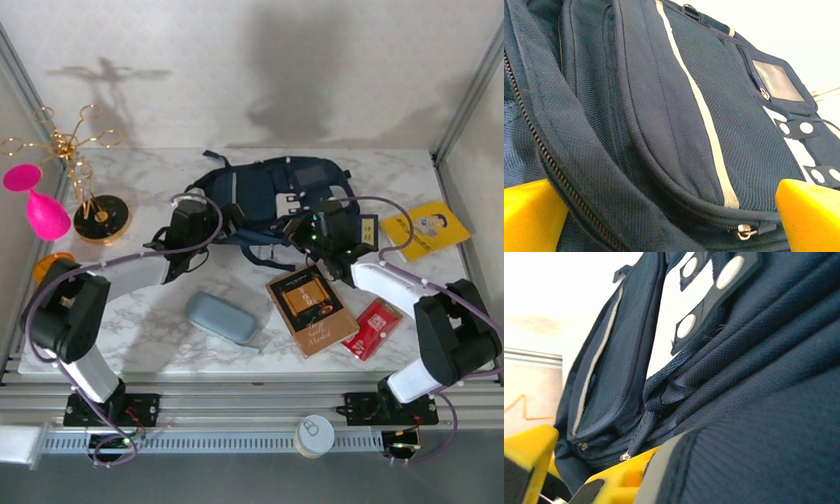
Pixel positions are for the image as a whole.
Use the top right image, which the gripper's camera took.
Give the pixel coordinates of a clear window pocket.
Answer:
(777, 78)

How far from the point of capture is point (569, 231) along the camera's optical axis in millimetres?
93

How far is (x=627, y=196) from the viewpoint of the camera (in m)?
0.086

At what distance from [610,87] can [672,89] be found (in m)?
0.047

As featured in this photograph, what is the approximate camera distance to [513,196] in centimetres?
7.1

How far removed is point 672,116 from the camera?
14.2 centimetres

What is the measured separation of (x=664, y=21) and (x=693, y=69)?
62mm

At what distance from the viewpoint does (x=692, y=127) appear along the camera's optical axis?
0.147 m

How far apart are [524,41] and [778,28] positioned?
19.20 inches

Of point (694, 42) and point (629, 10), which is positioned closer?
point (629, 10)

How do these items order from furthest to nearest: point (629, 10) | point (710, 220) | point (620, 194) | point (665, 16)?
point (665, 16) > point (629, 10) > point (710, 220) > point (620, 194)

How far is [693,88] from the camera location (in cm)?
17.5

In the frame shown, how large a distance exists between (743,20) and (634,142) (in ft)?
1.388

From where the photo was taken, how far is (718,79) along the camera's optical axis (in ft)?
0.686

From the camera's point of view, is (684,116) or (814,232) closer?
(814,232)

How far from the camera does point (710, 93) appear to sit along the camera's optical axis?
188mm

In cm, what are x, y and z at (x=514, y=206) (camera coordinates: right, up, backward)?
(-5.0, -2.6, -6.5)

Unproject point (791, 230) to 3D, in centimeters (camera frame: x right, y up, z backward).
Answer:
(4.9, -4.3, -8.4)
